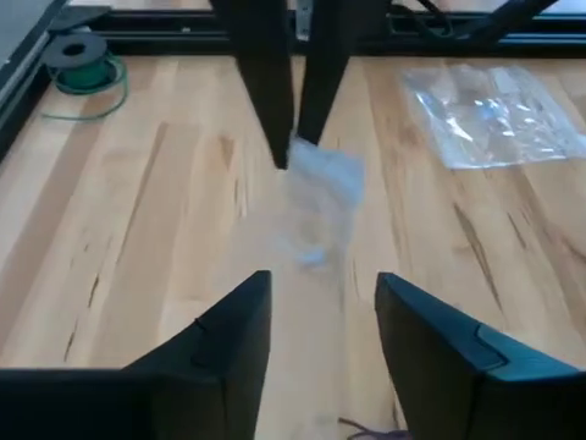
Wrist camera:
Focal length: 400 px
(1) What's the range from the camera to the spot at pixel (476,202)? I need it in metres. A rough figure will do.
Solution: The spot at pixel (476,202) sits about 0.35 metres away.
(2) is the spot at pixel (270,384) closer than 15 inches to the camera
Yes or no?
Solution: yes
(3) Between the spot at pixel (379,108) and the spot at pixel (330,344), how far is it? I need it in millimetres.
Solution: Around 262 millimetres, point to point.
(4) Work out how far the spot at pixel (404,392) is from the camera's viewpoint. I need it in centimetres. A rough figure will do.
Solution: Maybe 9 centimetres.
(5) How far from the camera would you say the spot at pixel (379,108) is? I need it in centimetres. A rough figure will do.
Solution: Around 42 centimetres.
